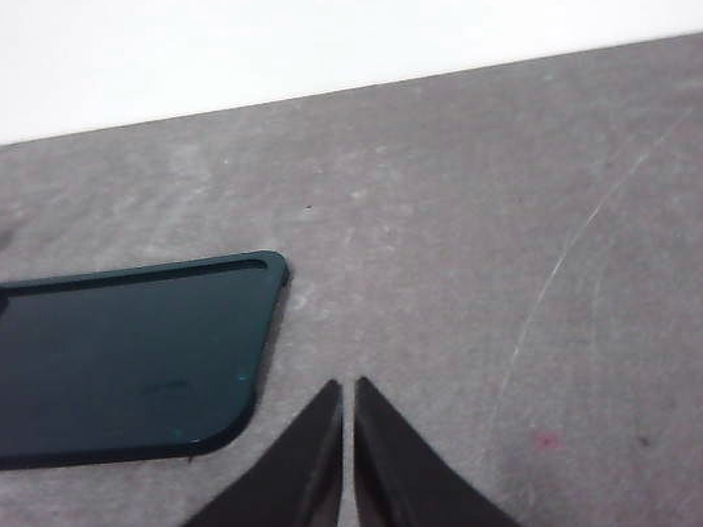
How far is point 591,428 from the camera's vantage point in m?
0.251

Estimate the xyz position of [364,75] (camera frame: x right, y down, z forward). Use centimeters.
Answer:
(1.5, -22.1, 69.6)

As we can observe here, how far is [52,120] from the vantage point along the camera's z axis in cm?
75.3

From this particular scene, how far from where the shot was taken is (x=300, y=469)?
0.086 metres

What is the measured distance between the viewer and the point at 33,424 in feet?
1.016

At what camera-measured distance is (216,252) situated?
17.14 inches

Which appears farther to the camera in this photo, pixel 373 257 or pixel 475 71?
pixel 475 71

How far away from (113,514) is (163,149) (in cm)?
46.6

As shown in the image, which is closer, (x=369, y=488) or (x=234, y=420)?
(x=369, y=488)

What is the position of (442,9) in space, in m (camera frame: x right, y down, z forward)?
(0.100, -0.278, 0.649)

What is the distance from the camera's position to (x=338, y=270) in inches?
15.17

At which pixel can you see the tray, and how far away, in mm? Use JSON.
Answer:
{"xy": [99, 357], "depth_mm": 350}

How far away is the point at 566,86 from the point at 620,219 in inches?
10.18

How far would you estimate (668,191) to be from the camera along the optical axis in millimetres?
392

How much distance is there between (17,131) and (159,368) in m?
0.588

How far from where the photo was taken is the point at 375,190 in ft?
1.554

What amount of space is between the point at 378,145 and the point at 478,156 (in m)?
0.101

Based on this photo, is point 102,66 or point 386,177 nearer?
point 386,177
